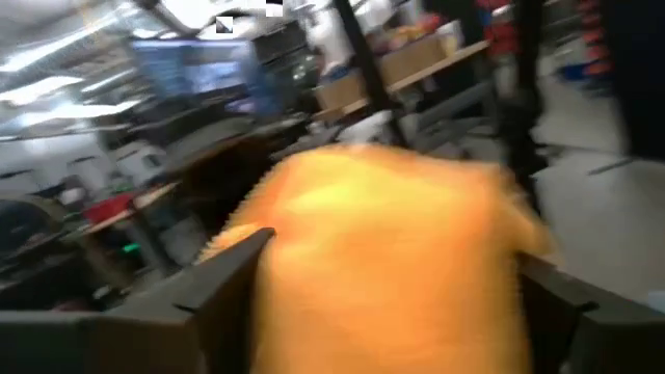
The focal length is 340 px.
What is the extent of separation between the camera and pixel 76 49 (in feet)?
15.215

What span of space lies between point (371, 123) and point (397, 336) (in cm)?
47.6

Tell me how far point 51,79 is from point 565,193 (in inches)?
246.66

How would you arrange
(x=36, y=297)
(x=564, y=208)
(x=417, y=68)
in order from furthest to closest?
(x=36, y=297), (x=417, y=68), (x=564, y=208)

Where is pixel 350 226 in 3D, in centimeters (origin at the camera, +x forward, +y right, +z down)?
(8.8, 0.4, 0.9)

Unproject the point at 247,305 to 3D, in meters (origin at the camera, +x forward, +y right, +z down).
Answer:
(0.078, -0.020, 0.027)

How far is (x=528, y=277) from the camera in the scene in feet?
0.233

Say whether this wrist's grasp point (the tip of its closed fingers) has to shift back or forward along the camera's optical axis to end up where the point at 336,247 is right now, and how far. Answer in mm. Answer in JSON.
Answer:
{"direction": "back", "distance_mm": 24}

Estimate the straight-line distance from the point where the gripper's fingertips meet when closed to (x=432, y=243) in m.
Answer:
0.032

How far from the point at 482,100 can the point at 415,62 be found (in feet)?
2.756

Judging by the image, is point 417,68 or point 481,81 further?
point 481,81

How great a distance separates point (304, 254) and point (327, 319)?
0.056 ft

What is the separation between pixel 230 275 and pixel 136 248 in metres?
5.313

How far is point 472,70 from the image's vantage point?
2.856 meters

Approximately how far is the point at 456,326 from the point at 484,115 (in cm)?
336.0

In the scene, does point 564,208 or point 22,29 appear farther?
point 22,29

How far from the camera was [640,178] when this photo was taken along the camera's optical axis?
1941 mm

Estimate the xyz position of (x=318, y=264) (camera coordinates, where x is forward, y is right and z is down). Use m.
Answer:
(0.083, -0.004, 0.018)

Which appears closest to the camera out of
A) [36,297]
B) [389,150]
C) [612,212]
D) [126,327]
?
[126,327]

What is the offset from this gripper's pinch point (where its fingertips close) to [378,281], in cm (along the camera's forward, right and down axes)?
(-2.9, 0.0, 0.3)

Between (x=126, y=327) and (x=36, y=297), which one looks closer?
(x=126, y=327)

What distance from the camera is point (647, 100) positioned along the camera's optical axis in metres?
1.968

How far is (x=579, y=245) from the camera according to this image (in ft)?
5.525

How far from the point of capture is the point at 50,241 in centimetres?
383.3

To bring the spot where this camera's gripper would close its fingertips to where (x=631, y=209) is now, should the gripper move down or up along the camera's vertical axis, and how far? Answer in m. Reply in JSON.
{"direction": "down", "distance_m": 0.078}

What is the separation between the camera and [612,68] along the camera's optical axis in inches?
82.05

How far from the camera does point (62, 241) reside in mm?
3908
